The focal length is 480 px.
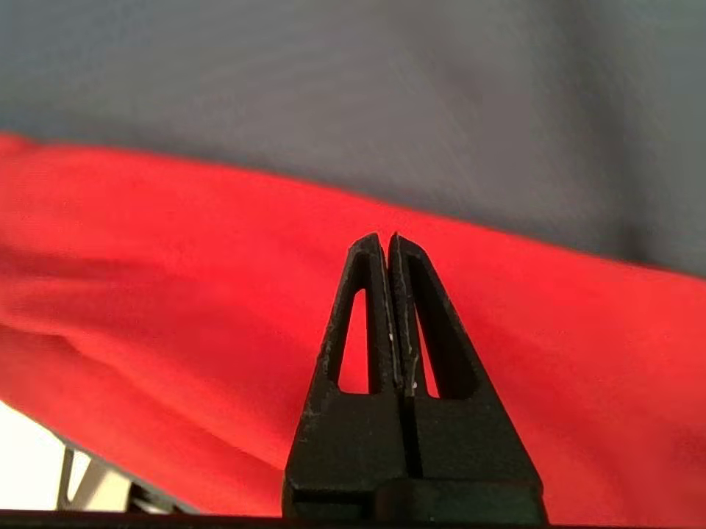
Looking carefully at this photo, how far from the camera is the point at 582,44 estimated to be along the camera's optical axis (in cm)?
14.6

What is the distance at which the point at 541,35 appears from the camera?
0.489 feet

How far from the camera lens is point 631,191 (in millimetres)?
151

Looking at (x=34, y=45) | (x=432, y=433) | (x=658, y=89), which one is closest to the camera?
(x=432, y=433)

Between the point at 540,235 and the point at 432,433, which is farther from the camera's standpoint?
the point at 540,235

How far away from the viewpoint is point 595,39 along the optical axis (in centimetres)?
14.5

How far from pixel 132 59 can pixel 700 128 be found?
204 mm

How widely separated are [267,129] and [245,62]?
26 millimetres

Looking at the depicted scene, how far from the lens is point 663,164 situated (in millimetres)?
147

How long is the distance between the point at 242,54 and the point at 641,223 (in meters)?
0.150

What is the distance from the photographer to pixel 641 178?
5.88 inches

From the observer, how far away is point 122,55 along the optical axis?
191 millimetres

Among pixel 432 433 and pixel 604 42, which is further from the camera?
pixel 604 42

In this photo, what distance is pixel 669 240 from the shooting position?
151mm

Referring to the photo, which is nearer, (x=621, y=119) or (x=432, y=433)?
(x=432, y=433)

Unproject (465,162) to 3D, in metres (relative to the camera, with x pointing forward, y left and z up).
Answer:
(0.163, -0.038, 0.035)

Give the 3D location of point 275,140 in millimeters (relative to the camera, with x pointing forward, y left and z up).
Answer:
(179, 29, 47)

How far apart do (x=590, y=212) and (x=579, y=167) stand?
0.015m

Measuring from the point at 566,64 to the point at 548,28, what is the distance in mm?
13

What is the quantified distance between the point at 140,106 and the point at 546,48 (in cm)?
15.5

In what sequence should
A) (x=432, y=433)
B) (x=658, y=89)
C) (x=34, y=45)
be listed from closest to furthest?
1. (x=432, y=433)
2. (x=658, y=89)
3. (x=34, y=45)

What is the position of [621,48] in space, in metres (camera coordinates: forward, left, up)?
(0.144, -0.081, 0.065)

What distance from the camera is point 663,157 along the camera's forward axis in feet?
0.482
